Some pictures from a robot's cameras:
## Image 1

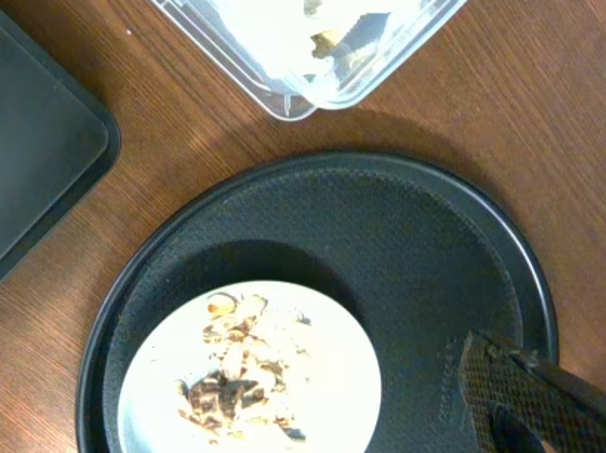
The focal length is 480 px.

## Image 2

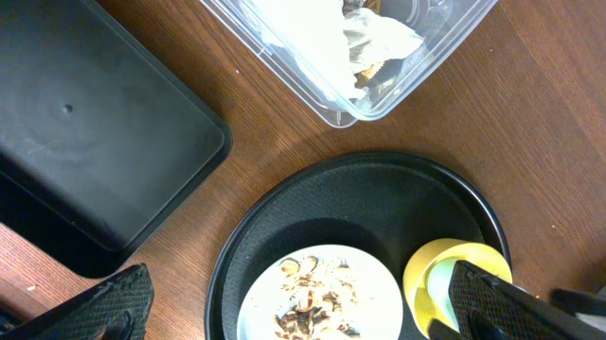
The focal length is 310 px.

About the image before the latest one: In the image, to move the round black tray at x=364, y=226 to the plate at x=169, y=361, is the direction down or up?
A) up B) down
B
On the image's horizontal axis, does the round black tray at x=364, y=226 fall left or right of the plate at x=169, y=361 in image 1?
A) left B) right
B
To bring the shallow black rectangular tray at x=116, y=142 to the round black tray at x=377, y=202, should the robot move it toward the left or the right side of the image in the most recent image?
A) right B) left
A
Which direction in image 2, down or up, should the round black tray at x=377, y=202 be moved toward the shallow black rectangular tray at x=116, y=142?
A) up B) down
A
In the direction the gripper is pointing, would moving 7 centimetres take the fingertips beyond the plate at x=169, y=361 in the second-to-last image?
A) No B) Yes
A
